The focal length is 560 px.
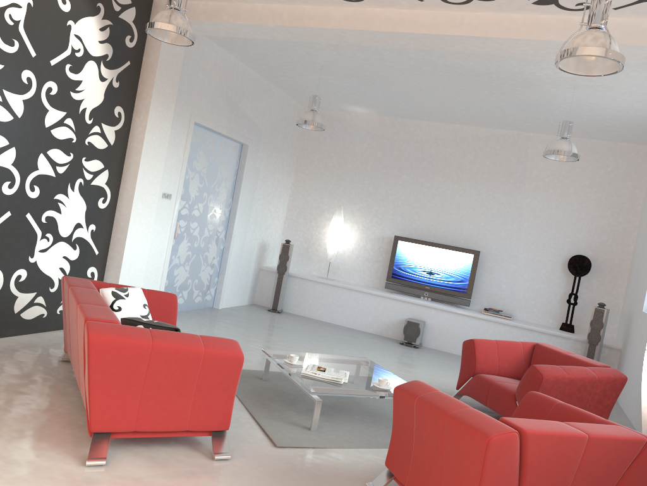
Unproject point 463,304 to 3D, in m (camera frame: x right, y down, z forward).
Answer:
(2.16, 0.94, 8.63)

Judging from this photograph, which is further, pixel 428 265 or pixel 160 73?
pixel 428 265

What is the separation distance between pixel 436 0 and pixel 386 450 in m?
3.59

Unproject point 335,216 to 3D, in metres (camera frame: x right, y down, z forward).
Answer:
(0.19, -0.43, 9.26)

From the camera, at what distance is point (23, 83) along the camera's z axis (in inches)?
183

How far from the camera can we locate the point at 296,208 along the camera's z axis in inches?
390

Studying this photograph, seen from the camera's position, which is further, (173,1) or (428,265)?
(428,265)

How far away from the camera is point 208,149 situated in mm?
7522

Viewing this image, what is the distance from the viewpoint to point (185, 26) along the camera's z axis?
14.1 feet

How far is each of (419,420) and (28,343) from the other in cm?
361

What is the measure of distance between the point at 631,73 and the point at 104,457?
5.58 metres

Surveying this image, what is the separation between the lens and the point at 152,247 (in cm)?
665

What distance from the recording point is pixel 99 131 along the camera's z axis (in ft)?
18.2

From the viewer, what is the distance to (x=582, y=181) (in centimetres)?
835

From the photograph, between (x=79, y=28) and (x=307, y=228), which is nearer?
(x=79, y=28)

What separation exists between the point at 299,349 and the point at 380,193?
12.0 feet

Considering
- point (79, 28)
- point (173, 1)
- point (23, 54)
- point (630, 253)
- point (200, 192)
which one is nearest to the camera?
point (173, 1)

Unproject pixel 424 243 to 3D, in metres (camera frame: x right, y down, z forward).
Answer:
(1.61, 0.01, 8.87)

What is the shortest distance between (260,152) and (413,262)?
9.71 feet

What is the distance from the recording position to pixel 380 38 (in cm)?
521

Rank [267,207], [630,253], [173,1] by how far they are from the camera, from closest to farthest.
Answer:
[173,1] → [630,253] → [267,207]

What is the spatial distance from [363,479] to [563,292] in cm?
600

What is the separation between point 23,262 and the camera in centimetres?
498
